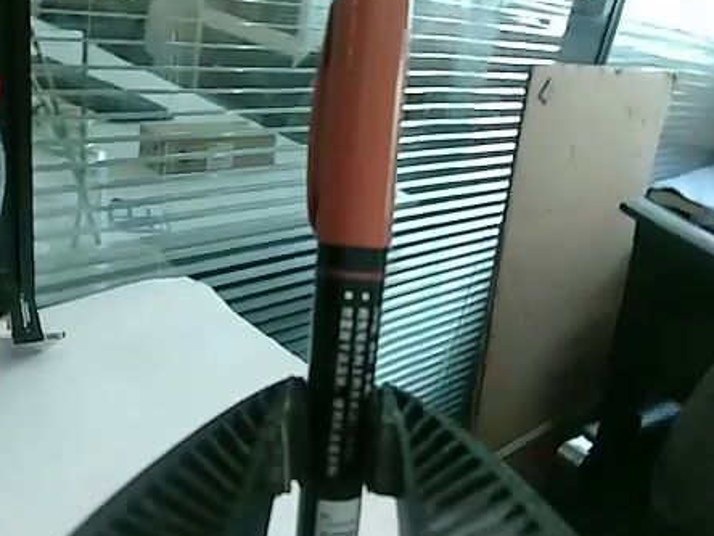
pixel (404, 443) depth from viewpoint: 11.5 centimeters
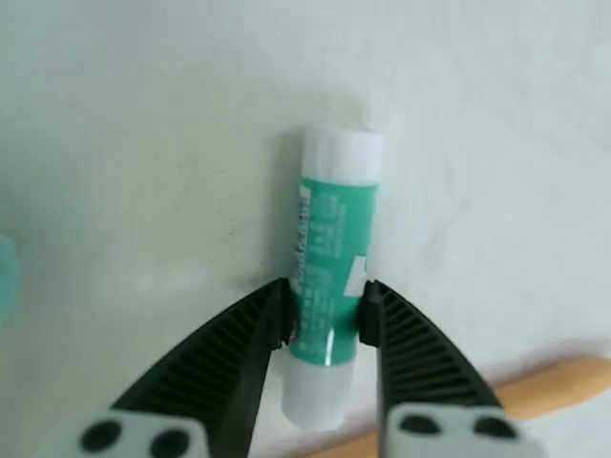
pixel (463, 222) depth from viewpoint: 14.3 centimeters
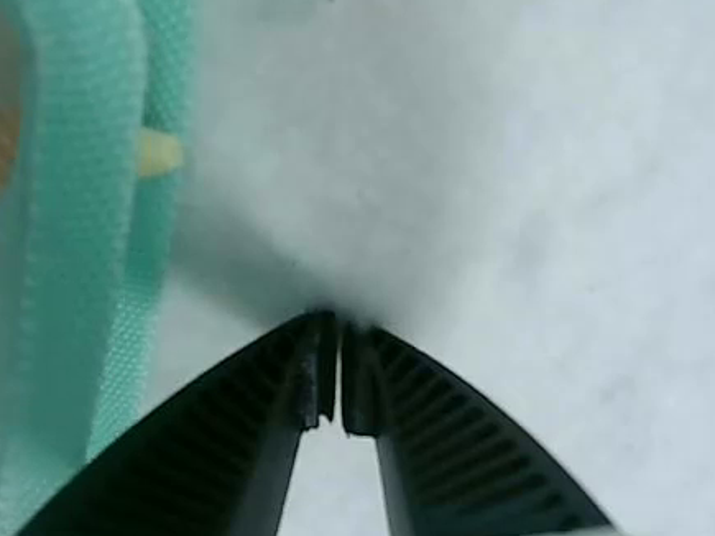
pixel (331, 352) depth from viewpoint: 13.3 centimeters
